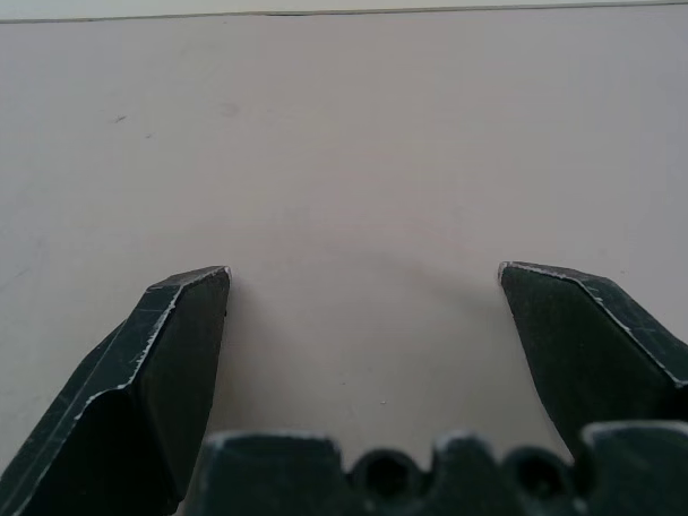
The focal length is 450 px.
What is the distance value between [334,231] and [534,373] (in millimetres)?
57

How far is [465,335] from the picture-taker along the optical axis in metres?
0.10

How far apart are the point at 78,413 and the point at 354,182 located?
0.09 m

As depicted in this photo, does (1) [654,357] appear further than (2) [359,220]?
No

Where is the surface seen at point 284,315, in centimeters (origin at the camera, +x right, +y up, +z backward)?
(-1.4, -1.3, -10.3)

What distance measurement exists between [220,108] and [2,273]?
0.260ft

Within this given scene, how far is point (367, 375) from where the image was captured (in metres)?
0.10

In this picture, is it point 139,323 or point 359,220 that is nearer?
point 139,323

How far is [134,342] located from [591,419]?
7.0cm

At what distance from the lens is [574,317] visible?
0.244 ft

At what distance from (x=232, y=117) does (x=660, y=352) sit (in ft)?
0.42

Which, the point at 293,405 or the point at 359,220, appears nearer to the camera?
the point at 293,405

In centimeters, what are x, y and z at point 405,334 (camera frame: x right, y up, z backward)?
(1.4, -1.7, -10.1)

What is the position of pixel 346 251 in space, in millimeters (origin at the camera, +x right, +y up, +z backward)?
(1, 2, -113)

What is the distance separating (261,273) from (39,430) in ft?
0.20

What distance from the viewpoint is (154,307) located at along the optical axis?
0.07 m

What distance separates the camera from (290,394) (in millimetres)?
94

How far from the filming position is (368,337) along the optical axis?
101mm

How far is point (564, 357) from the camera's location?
0.08 m

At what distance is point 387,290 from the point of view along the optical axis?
107 mm

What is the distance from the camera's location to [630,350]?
63 millimetres
